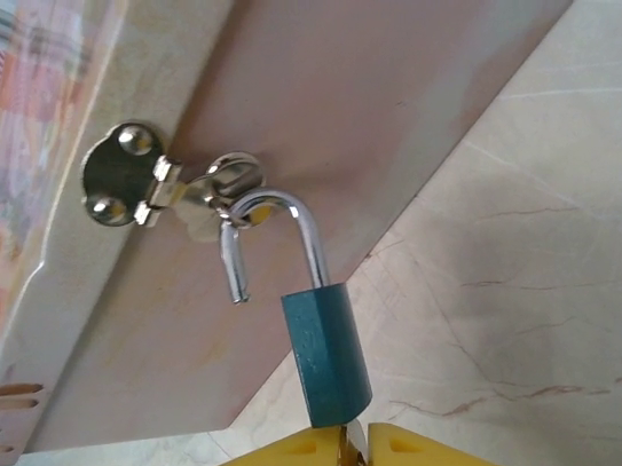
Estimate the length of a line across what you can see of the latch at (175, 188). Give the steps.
True size ≈ 2.7 cm
Edges: (84, 162), (229, 204)
Size in pixels = sqrt((229 - 84)^2 + (204 - 162)^2) = 151 px
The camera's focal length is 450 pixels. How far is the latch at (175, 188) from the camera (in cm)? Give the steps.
Depth = focal length * true size / size in pixels = 450 * 2.7 / 151 = 8.0 cm
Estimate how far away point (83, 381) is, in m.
0.119
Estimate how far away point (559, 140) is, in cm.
10.3
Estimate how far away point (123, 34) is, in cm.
6.9
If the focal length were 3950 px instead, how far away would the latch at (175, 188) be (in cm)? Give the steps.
Depth = focal length * true size / size in pixels = 3950 * 2.7 / 151 = 70.6 cm
